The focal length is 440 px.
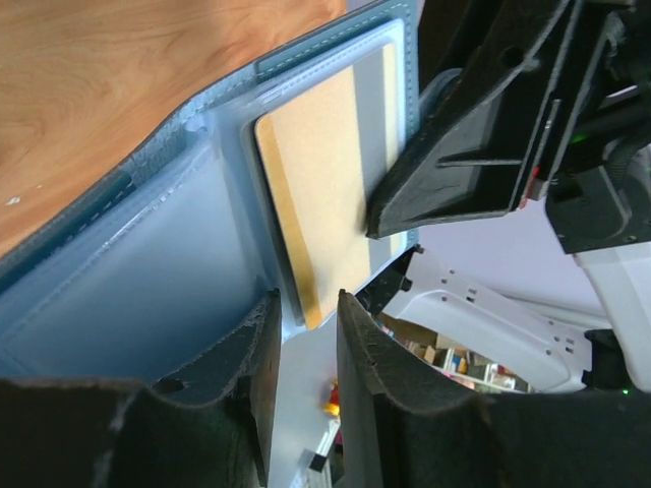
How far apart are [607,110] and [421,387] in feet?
0.830

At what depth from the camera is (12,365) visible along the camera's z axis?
84 mm

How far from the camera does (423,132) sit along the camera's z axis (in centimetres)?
15.7

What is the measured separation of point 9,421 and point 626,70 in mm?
277

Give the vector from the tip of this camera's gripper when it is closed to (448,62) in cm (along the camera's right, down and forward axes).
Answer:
(5.3, -8.9, 2.2)

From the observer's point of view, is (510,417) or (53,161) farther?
(53,161)

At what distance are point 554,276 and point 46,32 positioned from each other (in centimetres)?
72.8

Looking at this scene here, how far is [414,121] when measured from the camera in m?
0.155

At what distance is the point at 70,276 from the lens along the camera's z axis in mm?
87

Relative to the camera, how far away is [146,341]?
0.345 feet

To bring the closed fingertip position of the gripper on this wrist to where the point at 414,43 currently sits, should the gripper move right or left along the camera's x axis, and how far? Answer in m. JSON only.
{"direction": "right", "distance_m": 0.032}

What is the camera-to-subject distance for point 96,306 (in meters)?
0.093

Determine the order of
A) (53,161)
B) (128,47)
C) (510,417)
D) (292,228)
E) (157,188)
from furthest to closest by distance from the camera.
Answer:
1. (128,47)
2. (53,161)
3. (292,228)
4. (157,188)
5. (510,417)

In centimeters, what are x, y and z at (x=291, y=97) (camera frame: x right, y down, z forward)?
(-0.8, -3.6, 10.7)

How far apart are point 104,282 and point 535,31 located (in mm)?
161

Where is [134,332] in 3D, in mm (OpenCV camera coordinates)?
(-45, 21, 102)

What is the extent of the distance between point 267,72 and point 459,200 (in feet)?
0.372

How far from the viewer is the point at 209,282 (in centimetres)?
11.5

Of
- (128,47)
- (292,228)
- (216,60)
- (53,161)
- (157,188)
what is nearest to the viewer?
(157,188)

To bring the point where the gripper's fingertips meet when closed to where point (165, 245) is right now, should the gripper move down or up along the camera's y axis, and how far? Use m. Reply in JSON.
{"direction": "up", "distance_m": 0.019}

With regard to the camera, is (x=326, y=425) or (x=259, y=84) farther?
(x=326, y=425)

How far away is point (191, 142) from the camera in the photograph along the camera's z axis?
0.099 meters

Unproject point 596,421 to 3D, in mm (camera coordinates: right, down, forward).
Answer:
(20, 13, 33)

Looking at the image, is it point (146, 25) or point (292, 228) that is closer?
point (292, 228)

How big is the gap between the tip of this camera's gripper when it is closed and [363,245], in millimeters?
30

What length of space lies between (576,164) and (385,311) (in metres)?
0.219

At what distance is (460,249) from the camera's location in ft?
2.456
